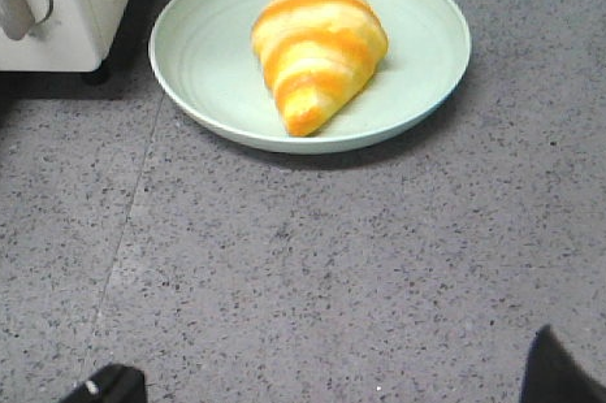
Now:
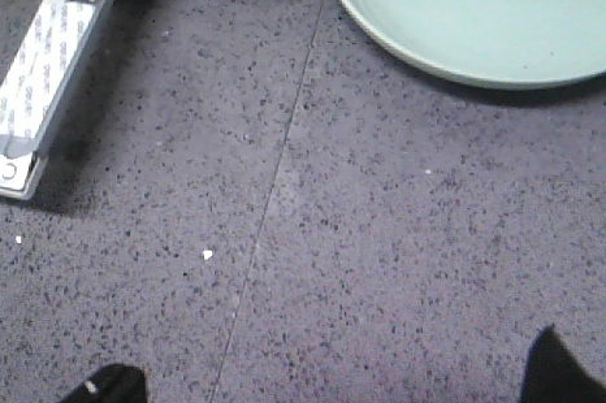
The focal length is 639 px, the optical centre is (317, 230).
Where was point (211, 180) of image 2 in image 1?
[54, 262]
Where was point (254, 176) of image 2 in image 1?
[96, 253]
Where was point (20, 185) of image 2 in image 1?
out of view
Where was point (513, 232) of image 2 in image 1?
[342, 267]
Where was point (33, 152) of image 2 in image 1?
out of view
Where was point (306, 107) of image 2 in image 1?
[146, 189]
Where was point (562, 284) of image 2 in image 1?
[390, 305]
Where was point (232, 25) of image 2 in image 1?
[76, 133]
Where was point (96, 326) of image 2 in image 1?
out of view
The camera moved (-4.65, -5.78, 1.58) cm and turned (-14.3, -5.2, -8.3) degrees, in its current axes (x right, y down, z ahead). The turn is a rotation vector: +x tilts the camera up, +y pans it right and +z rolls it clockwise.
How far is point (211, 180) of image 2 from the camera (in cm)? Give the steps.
In image 1: (54, 262)
Lens distortion: small
With the camera's turn undone = (54, 262) rotated by (14.3, 5.2, 8.3) degrees = (124, 68)
Disparity in y = 68 − 180 = -112 px
Pixels from centre = 68 − 230 = -162 px
Depth = (focal length × move down − pixels from centre × move ahead) / disparity = (639 × (-5.78) − (-162) × 1.58) / (-112) = (-3693.42 − (-255.96)) / (-112) = -3437.46 / (-112) = 30.7 cm
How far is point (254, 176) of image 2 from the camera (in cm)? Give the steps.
In image 1: (96, 253)
Lens distortion: small
With the camera's turn undone = (96, 253) rotated by (14.3, 5.2, 8.3) degrees = (165, 65)
Disparity in y = 65 − 176 = -111 px
Pixels from centre = 65 − 230 = -165 px
Depth = (focal length × move down − pixels from centre × move ahead) / disparity = (639 × (-5.78) − (-165) × 1.58) / (-111) = (-3693.42 − (-260.7)) / (-111) = -3432.72 / (-111) = 30.9 cm
